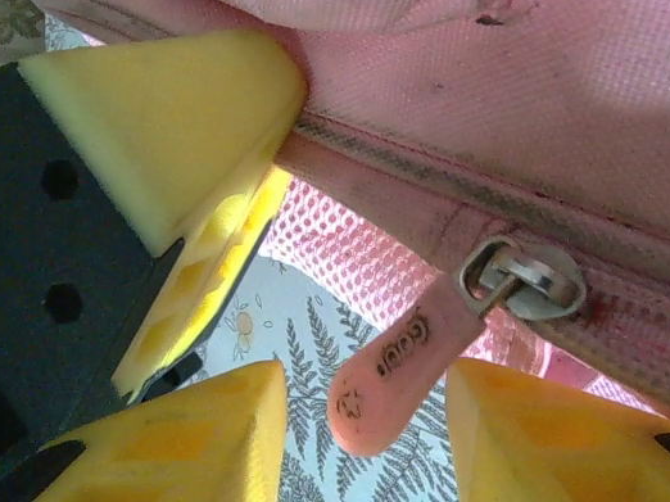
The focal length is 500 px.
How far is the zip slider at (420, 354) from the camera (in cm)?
7.6
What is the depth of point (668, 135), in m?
0.06
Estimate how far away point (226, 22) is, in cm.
9.6
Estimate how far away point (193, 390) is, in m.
0.08
